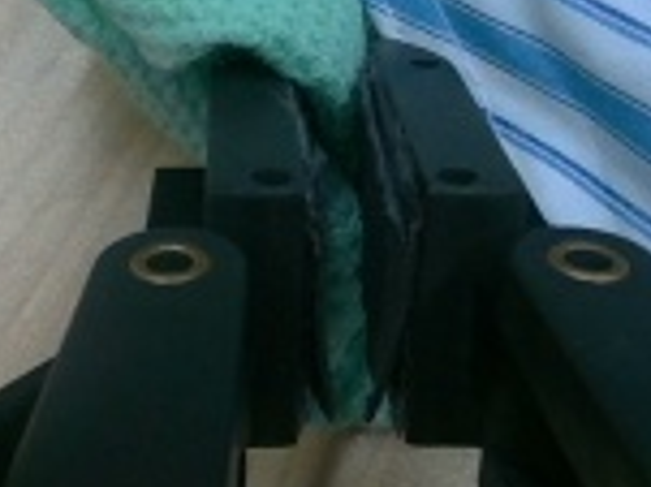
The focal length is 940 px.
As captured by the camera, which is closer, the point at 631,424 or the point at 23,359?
the point at 631,424

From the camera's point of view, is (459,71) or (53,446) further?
(459,71)

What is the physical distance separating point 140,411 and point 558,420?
28 mm

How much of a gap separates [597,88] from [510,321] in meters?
0.041

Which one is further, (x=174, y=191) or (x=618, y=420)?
(x=174, y=191)

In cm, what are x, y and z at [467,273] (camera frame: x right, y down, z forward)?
(1.2, 0.2, 7.9)

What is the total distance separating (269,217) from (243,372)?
0.051ft

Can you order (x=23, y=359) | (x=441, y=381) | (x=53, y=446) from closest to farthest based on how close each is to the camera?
1. (x=53, y=446)
2. (x=441, y=381)
3. (x=23, y=359)

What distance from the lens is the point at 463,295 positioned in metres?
0.080

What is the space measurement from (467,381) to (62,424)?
38mm

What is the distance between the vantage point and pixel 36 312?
106 millimetres

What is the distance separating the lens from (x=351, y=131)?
99 millimetres

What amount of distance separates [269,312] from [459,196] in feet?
0.063

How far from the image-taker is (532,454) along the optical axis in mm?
77

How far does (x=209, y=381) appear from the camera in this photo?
0.062 meters

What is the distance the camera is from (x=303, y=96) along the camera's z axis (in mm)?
97

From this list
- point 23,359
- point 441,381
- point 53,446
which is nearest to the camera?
point 53,446

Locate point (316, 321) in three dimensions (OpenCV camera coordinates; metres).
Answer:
(-0.001, 0.007, 0.089)

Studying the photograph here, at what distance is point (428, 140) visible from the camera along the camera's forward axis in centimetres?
8.3

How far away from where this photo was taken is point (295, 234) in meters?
0.079

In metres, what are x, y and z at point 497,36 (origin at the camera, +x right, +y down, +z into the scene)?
(0.019, -0.023, 0.105)

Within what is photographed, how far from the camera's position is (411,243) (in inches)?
3.08
